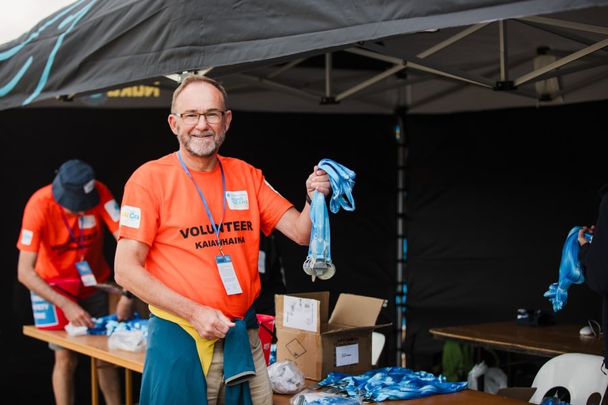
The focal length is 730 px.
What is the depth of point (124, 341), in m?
3.410
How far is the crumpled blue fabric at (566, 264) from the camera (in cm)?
265.2
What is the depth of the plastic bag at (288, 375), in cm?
261.5
